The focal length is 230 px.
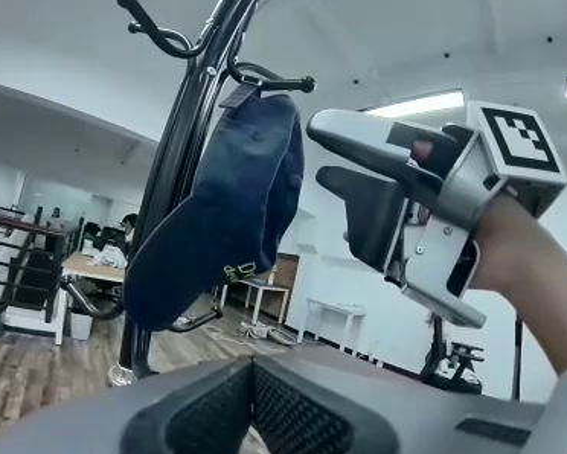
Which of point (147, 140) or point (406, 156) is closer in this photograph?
point (406, 156)

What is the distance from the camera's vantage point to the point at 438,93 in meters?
1.782

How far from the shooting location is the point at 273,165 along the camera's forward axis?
0.593ft

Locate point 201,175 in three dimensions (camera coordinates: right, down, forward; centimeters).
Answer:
(-6.2, -4.0, 16.8)

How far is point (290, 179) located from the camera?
225 millimetres

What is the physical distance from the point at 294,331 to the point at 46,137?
6055 millimetres

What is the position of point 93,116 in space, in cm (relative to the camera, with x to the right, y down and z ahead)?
(-178.0, -111.7, 166.5)

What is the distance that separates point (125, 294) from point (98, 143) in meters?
5.453

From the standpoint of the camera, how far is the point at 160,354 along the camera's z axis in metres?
1.882

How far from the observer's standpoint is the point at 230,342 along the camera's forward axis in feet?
9.312

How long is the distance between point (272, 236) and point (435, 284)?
132mm

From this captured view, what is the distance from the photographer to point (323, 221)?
163.27 inches

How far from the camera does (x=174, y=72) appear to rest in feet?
7.174

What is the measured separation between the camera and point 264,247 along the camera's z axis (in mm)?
196

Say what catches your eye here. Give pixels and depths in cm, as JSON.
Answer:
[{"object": "cap", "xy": [214, 207], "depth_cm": 16.6}, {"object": "stand", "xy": [172, 139], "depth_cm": 22.5}]

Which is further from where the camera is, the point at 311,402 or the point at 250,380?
the point at 250,380

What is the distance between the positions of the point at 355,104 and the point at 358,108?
0.091 m

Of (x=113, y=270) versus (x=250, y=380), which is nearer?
(x=250, y=380)
